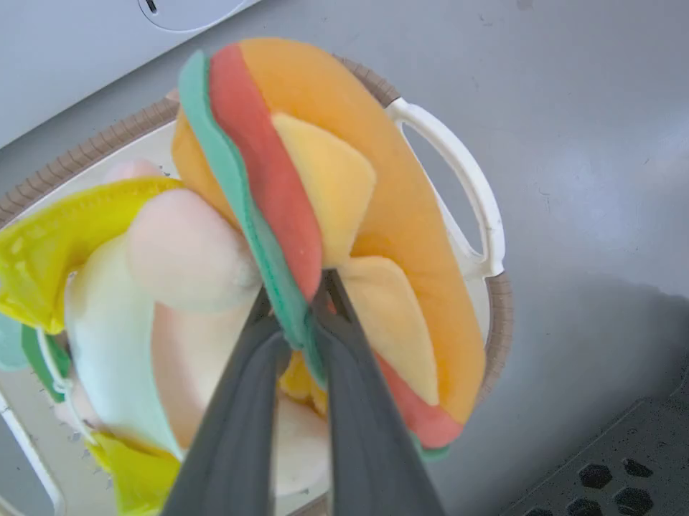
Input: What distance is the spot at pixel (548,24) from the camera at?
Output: 15.5 inches
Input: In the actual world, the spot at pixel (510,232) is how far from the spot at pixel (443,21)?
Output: 9.3 inches
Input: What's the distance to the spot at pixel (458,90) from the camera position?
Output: 14.8 inches
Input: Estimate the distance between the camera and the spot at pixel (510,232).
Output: 14.9 inches
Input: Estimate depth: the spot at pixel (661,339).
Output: 15.7 inches
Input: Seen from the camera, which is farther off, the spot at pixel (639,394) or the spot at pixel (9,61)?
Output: the spot at pixel (639,394)
